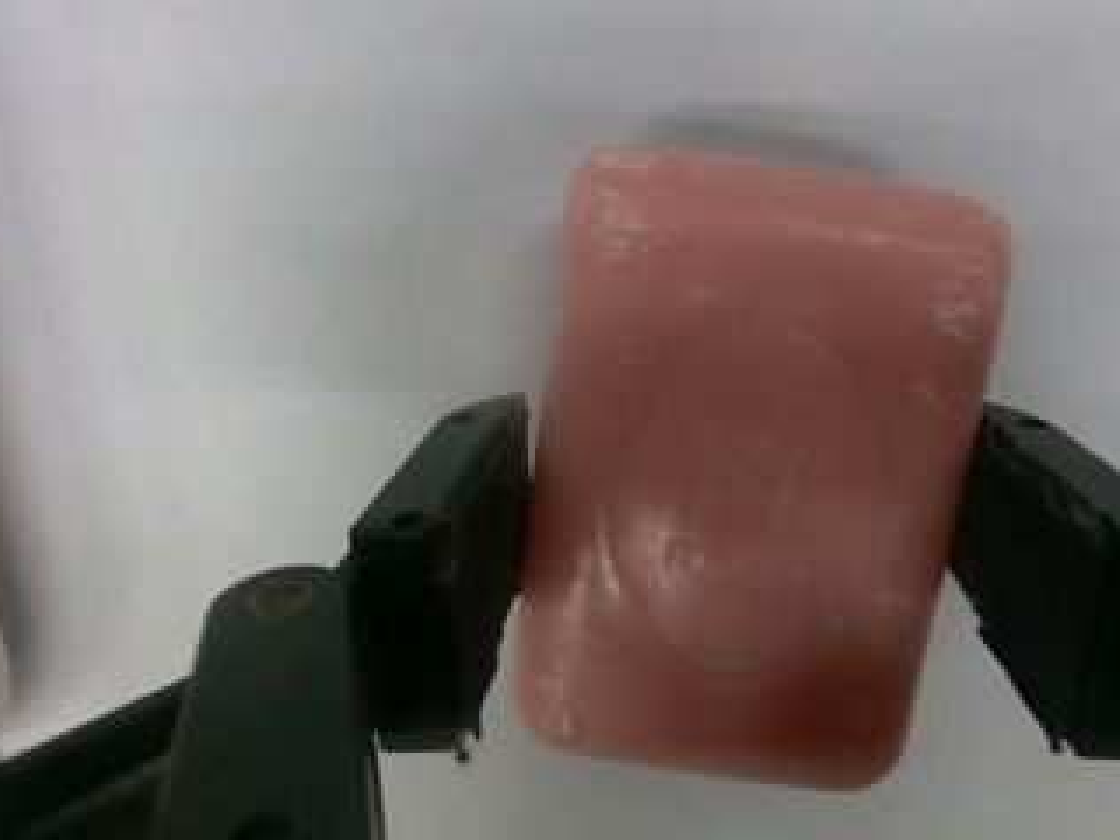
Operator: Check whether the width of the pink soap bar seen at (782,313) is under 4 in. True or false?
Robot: True
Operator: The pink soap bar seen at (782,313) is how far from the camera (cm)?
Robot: 7.6 cm
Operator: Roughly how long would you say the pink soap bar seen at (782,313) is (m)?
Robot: 0.065 m
